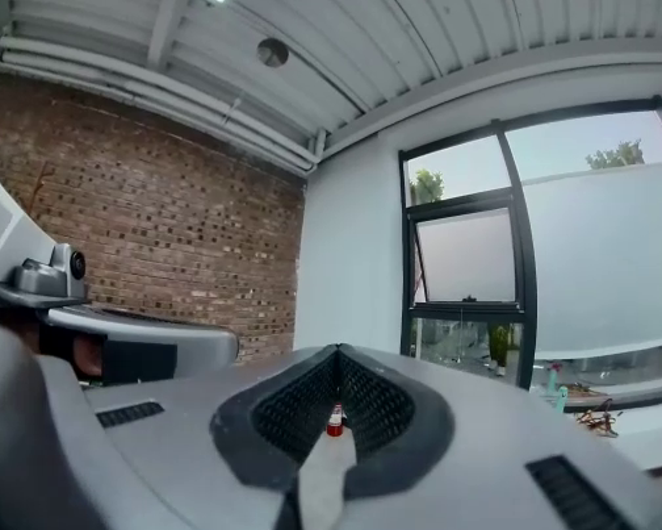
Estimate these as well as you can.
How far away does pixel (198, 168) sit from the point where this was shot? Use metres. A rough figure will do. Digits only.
1.4
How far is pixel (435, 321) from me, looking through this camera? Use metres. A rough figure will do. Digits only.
1.5
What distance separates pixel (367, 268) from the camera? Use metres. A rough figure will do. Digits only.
1.5
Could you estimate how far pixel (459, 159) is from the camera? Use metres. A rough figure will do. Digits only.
1.4
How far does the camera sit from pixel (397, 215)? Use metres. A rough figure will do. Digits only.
1.6
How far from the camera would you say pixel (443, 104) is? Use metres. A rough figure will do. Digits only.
1.2
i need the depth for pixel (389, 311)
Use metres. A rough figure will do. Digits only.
1.4
